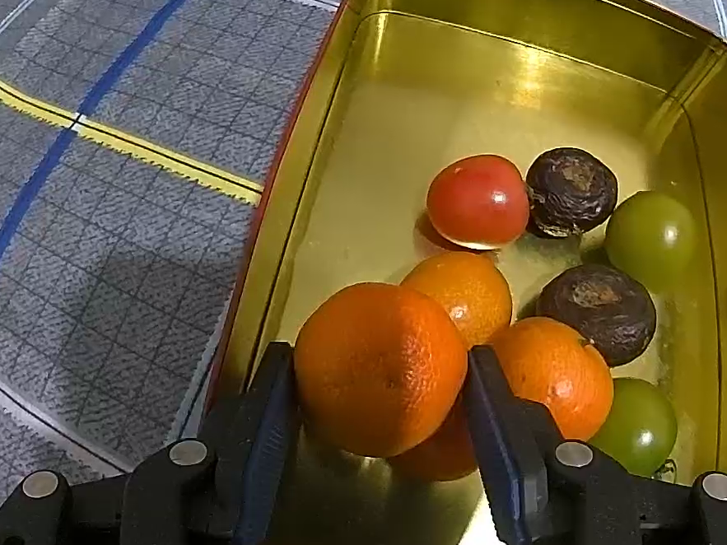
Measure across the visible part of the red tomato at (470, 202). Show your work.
Real size: about 3.4 cm
Edge pixels: (426, 202), (528, 202)
Apparent size = 528 - 426 = 102 px
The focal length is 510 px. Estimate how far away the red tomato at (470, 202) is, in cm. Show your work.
Depth = focal length * real size / apparent size = 510 * 3.4 / 102 = 17.0 cm
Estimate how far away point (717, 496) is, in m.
0.06
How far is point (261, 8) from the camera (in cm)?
22.7
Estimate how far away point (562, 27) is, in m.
0.21
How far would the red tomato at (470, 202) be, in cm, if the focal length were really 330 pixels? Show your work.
Depth = focal length * real size / apparent size = 330 * 3.4 / 102 = 11.0 cm
